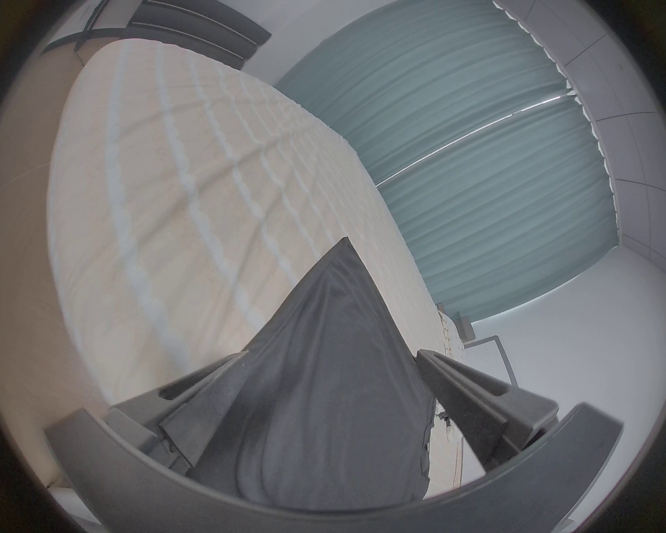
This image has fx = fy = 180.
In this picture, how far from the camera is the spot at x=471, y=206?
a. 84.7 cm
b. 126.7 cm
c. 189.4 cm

b

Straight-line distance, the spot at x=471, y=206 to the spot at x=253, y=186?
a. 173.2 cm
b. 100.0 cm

a

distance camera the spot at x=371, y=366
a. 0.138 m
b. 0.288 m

b

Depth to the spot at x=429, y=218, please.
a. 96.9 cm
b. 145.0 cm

b

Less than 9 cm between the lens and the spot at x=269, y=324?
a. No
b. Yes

a

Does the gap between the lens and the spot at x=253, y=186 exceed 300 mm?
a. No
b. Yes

a

